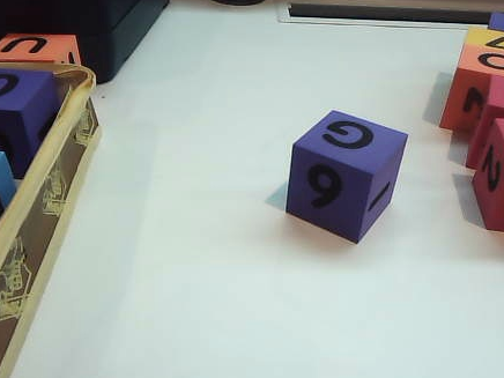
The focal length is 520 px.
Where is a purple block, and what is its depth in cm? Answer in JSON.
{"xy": [345, 165], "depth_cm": 28.2}
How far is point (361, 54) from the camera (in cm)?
52.7
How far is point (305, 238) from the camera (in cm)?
30.6
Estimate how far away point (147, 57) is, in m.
0.49
